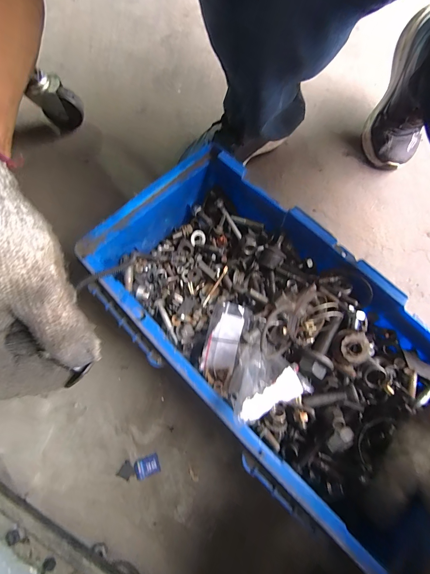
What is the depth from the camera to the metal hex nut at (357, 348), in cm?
30.2
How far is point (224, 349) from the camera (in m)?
0.296
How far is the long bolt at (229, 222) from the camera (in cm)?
39.0
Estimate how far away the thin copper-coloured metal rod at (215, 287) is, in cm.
36.3
